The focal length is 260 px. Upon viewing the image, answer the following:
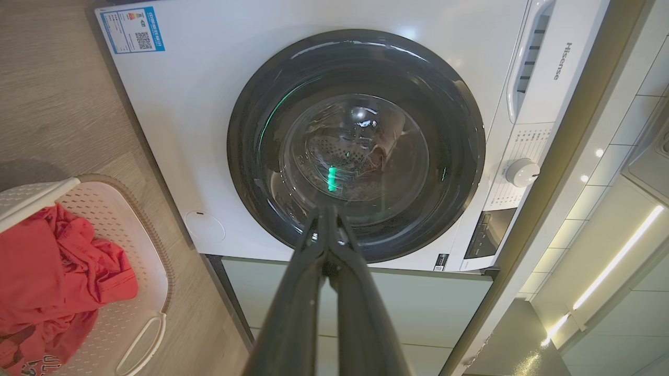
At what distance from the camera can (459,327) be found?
79.7 centimetres

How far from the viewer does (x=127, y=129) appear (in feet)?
1.725

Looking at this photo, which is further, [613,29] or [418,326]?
[418,326]

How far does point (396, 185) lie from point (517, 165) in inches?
8.68

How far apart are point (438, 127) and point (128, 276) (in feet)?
1.965

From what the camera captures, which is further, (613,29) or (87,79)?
(87,79)

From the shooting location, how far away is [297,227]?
571 millimetres

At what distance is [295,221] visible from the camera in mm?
567

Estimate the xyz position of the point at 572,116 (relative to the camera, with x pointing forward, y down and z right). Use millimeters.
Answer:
(417, -109, 403)

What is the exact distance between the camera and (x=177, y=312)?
702 millimetres

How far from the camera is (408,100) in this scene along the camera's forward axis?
1.369 feet

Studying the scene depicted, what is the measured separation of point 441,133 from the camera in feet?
1.440

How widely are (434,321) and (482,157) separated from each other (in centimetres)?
61.1

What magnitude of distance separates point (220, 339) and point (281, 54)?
3.303 ft

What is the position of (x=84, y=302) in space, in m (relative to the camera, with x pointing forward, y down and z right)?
(0.384, 0.193, -0.393)

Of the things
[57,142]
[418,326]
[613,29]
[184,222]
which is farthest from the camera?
[418,326]

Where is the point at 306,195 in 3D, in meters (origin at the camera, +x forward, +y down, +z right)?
(0.566, 0.032, -0.061)

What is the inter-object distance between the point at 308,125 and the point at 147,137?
357 millimetres

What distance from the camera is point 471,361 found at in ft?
2.876

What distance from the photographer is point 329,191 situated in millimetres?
569

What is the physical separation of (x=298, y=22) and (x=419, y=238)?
1.542 feet

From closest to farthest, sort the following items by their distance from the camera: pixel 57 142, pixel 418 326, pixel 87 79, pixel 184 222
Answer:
pixel 57 142, pixel 87 79, pixel 184 222, pixel 418 326

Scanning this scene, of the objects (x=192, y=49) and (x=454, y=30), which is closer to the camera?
(x=454, y=30)
